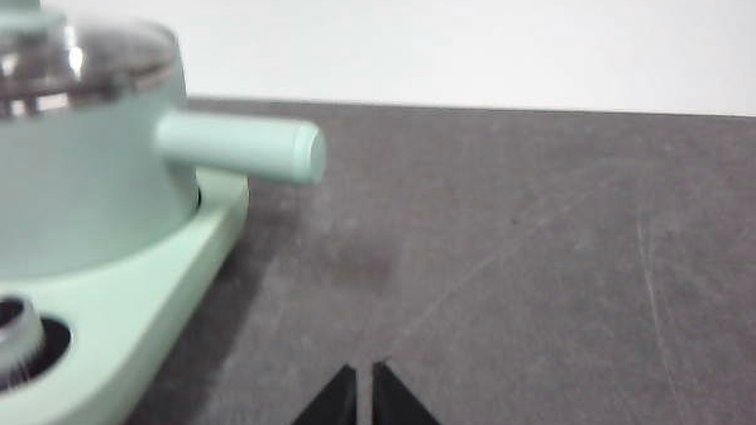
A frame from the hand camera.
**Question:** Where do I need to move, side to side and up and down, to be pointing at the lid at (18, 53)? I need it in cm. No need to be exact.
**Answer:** left: 16 cm and up: 6 cm

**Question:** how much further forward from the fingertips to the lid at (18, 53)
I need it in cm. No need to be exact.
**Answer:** 18 cm

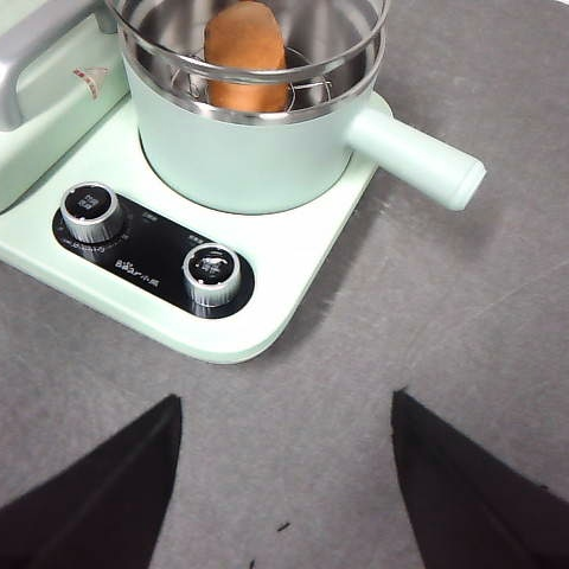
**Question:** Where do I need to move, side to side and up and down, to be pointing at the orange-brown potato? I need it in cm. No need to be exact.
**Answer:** left: 2 cm and up: 9 cm

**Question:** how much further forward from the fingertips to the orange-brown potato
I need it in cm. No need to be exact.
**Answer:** 24 cm

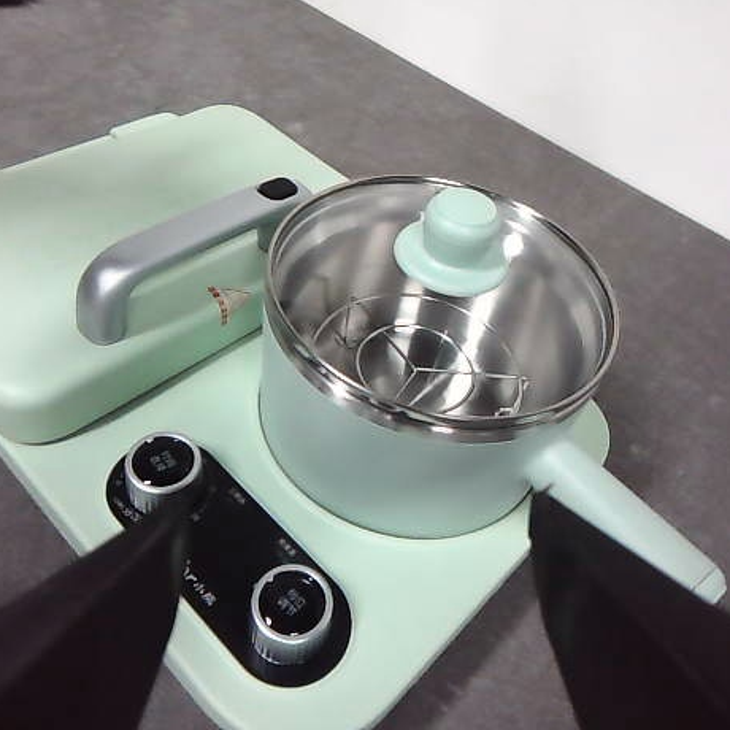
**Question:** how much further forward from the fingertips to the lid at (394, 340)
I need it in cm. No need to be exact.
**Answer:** 25 cm

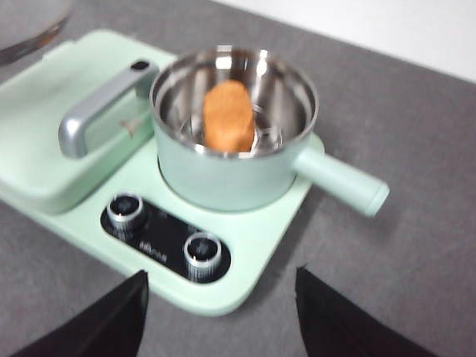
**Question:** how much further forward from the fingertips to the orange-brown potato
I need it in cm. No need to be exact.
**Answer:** 24 cm

